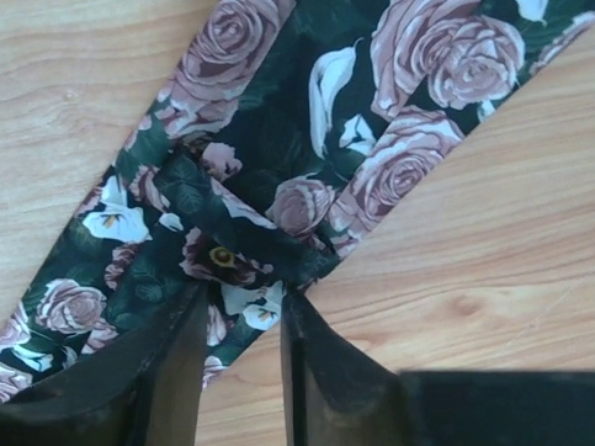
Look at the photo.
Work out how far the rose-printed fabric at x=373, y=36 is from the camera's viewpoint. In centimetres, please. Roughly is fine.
12

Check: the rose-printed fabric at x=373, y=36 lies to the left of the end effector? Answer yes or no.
No

